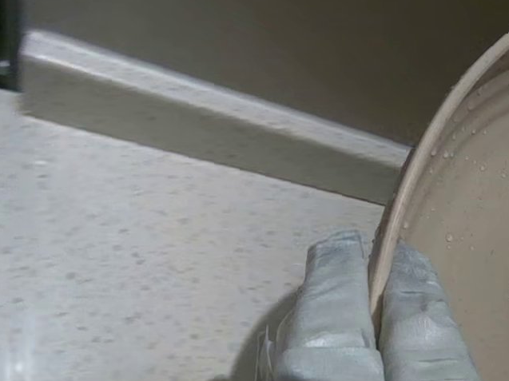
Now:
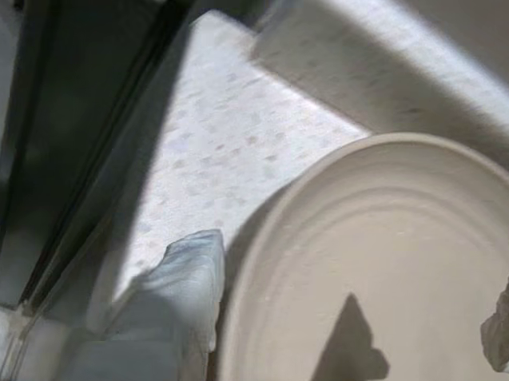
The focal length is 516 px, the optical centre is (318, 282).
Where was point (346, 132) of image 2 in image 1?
[114, 146]
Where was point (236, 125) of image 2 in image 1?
[12, 159]
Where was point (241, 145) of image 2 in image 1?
[18, 171]
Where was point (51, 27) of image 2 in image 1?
out of view
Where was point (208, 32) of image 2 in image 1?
out of view
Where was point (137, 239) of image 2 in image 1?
out of view
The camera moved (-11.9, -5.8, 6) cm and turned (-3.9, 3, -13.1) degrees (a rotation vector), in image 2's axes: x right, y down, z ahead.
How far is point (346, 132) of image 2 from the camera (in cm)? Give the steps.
Same point in image 1: (114, 146)
Lens distortion: small
With the camera's turn undone = (114, 146) rotated by (3.9, -3, 13.1) degrees = (119, 56)
Disparity in x = 119 - 346 = -227 px
Pixels from centre = 119 - 318 = -199 px
Depth = (focal length * move right - pixels from centre * move ahead) / disparity = (516 * (-11.9) - (-199) * 6) / (-227) = (-6140.4 - (-1194)) / (-227) = -4946.4 / (-227) = 21.8 cm
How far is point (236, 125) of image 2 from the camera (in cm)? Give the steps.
Same point in image 1: (12, 159)
Lens distortion: small
With the camera's turn undone = (12, 159) rotated by (3.9, -3, 13.1) degrees = (9, 43)
Disparity in x = 9 - 236 = -227 px
Pixels from centre = 9 - 318 = -309 px
Depth = (focal length * move right - pixels from centre * move ahead) / disparity = (516 * (-11.9) - (-309) * 6) / (-227) = (-6140.4 - (-1854)) / (-227) = -4286.4 / (-227) = 18.9 cm
